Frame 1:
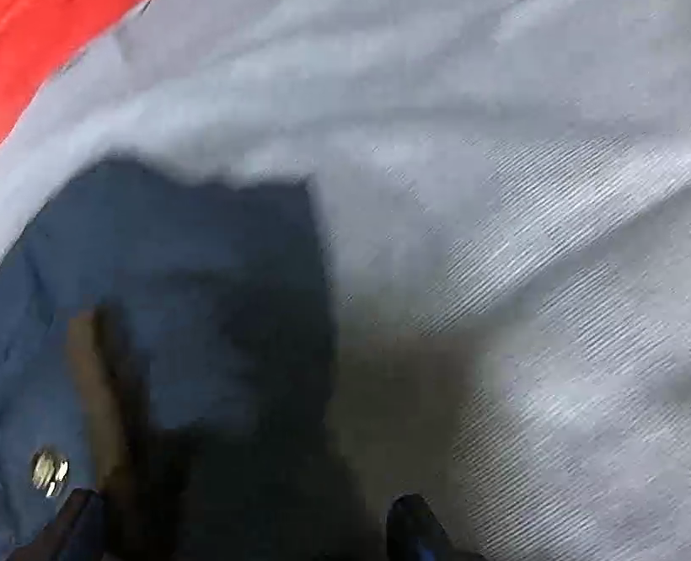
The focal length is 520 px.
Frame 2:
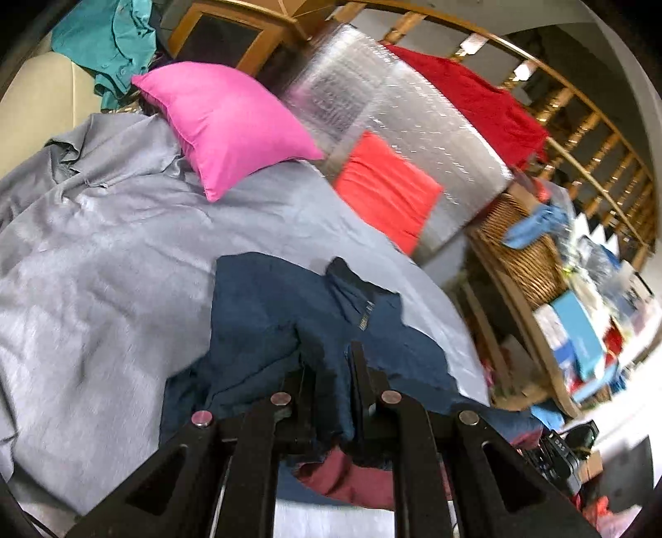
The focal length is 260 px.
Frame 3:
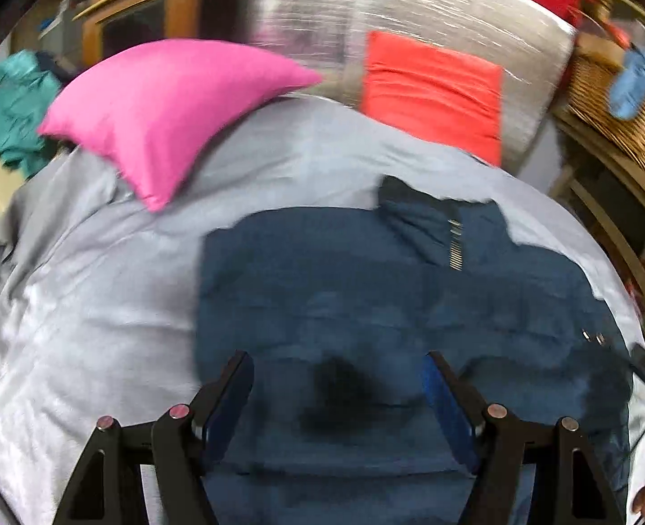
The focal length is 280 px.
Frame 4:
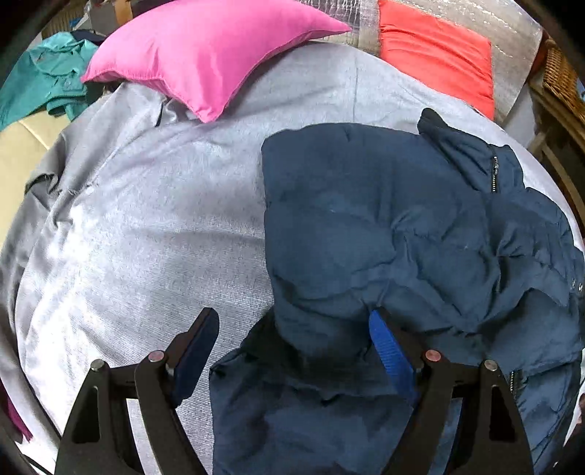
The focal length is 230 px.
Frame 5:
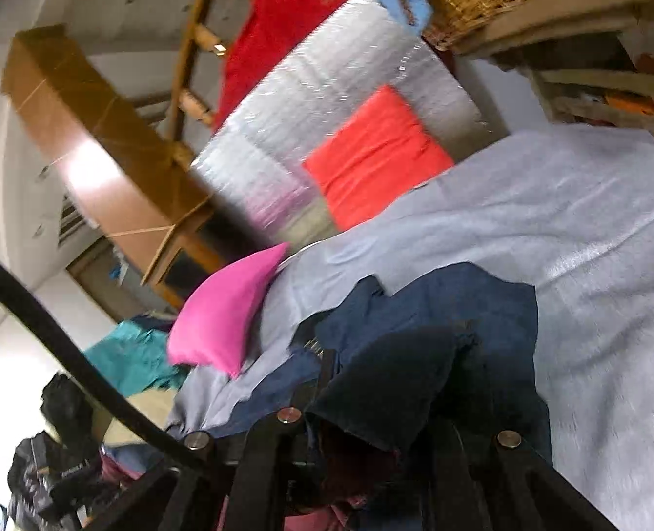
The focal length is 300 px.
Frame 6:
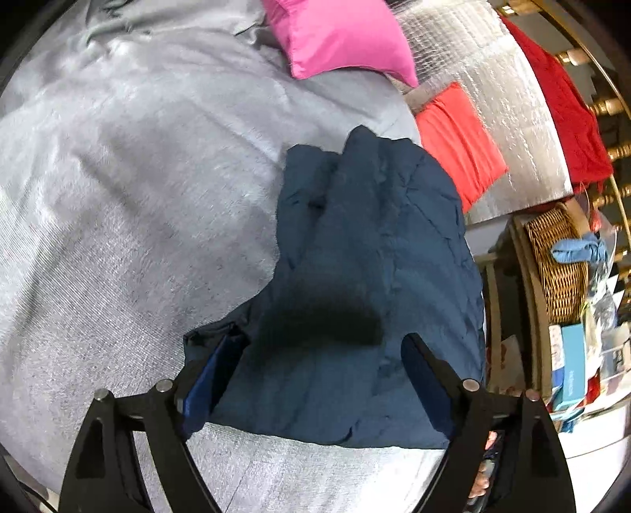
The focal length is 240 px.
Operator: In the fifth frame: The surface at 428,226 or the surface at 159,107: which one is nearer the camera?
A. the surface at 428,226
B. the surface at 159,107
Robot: A
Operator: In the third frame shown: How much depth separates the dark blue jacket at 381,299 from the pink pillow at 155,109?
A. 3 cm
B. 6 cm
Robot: B
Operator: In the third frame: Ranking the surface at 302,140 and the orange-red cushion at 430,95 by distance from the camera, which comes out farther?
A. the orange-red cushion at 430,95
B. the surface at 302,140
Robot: A
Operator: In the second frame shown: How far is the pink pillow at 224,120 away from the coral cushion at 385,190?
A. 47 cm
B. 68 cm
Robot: B
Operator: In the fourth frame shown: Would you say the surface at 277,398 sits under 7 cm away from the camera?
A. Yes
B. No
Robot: B
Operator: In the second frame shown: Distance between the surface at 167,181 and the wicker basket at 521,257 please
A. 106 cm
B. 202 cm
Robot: A
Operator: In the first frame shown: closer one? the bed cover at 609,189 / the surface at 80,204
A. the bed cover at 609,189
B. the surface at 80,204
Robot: A
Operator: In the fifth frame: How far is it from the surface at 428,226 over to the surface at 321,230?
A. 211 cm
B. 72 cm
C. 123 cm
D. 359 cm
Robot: B
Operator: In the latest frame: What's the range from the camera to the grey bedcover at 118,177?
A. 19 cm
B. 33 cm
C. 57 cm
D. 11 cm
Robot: D
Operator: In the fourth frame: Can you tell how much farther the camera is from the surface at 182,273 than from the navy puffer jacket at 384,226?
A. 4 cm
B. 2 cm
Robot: A
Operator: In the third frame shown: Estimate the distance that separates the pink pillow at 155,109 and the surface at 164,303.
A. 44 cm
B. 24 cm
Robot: B
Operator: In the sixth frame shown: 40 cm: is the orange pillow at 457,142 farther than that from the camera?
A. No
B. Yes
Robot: B
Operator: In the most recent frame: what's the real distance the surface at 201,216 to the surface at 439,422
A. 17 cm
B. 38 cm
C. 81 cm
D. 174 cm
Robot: A
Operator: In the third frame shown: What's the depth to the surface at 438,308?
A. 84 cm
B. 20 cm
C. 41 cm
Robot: B
